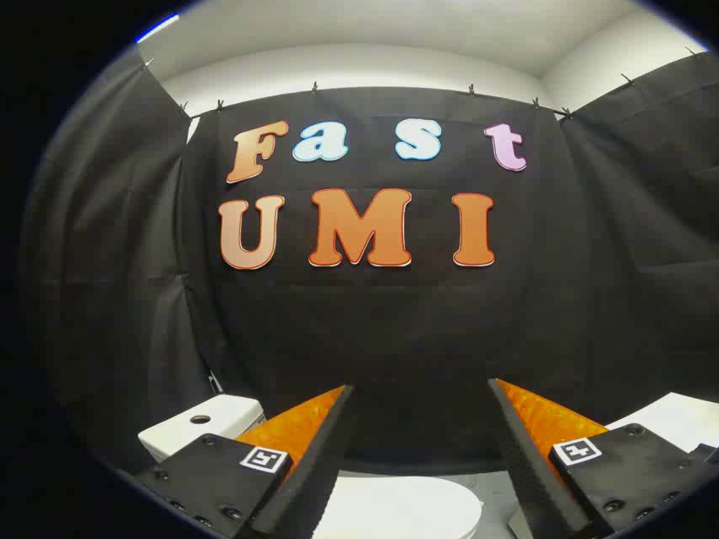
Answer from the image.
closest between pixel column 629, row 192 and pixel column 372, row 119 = pixel column 629, row 192
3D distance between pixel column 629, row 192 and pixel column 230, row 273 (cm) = 175.3
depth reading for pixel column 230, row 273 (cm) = 111.6
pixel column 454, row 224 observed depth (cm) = 101.7
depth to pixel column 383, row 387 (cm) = 100.4
